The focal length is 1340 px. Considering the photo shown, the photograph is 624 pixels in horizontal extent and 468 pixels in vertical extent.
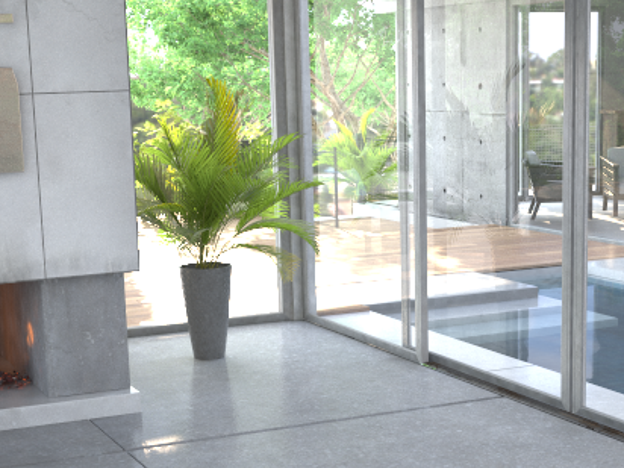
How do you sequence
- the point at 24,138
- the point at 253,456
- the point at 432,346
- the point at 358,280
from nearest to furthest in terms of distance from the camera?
the point at 253,456
the point at 24,138
the point at 432,346
the point at 358,280

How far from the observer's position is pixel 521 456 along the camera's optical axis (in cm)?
617

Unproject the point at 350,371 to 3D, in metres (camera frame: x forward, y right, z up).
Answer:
(8.06, 0.23, -0.83)

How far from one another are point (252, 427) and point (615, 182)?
218 cm

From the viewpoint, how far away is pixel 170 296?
9499mm

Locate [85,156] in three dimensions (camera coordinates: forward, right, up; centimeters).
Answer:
(697, -117, 39)

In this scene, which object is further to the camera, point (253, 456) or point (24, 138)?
point (24, 138)

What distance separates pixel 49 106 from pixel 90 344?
4.22ft

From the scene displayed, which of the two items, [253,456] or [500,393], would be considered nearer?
[253,456]

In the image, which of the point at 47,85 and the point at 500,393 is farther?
the point at 500,393

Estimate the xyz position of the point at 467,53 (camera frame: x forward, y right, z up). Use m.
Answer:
(7.66, 0.87, 1.00)

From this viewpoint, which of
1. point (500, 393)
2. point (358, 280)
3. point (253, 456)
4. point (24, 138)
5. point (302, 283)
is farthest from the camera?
point (302, 283)

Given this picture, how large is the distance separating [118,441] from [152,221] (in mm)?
2310

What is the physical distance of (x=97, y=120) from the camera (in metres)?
6.98

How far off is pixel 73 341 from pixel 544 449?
2.57 meters

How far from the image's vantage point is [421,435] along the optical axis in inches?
259

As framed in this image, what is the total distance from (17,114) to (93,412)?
5.28 ft

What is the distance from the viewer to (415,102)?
26.4ft

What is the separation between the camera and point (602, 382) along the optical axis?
6.67 metres

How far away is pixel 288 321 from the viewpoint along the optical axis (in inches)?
385

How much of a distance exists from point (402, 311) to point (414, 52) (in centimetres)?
160

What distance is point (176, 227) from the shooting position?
8231mm

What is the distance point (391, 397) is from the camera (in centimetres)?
739
